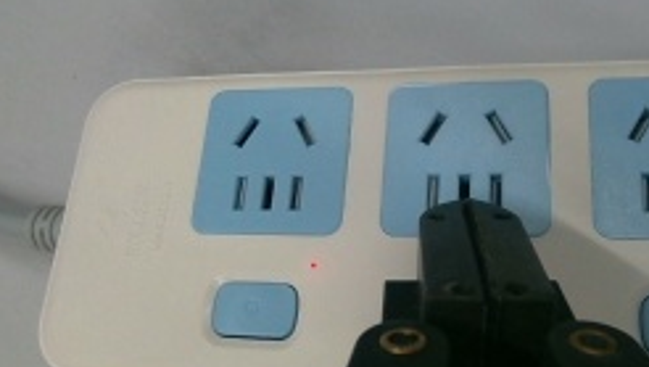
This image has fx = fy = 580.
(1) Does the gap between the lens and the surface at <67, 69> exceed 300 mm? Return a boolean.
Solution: false
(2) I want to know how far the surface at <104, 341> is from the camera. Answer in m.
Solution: Close to 0.126 m.
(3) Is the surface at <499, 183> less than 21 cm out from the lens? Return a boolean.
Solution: true
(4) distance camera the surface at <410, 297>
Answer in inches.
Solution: Maybe 3.4 in.
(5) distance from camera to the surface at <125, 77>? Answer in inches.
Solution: About 7.3 in from the camera.
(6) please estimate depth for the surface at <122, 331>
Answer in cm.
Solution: About 12.6 cm from the camera.
